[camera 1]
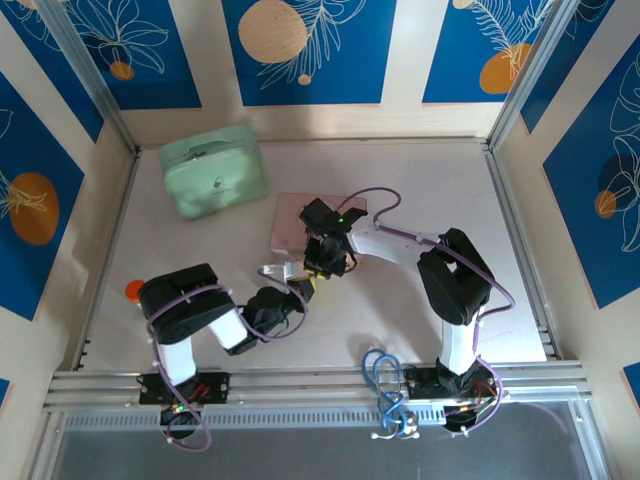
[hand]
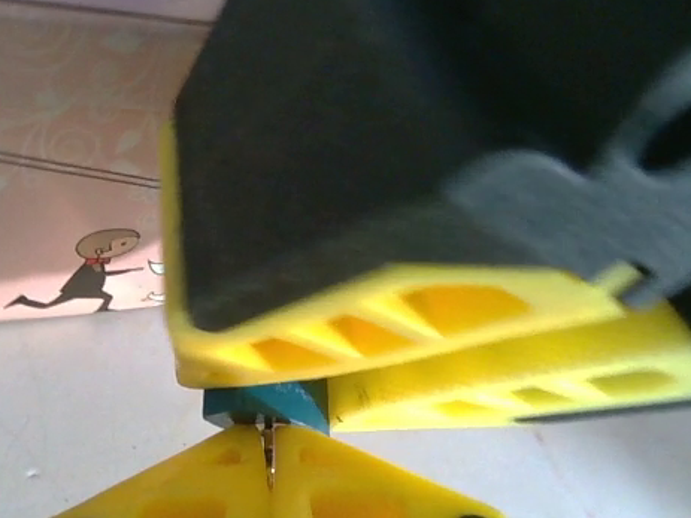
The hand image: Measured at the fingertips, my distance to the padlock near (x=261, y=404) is 1.5 cm.
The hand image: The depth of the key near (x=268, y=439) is 8.5 cm.
